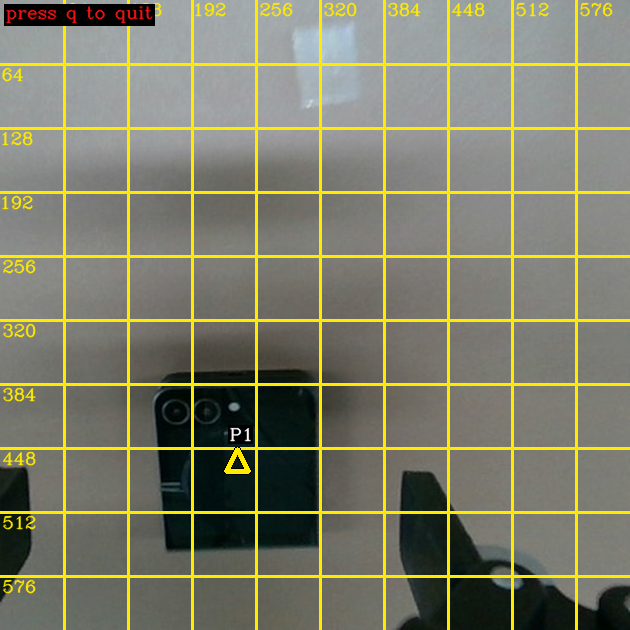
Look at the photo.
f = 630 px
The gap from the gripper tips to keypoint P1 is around 113 mm.
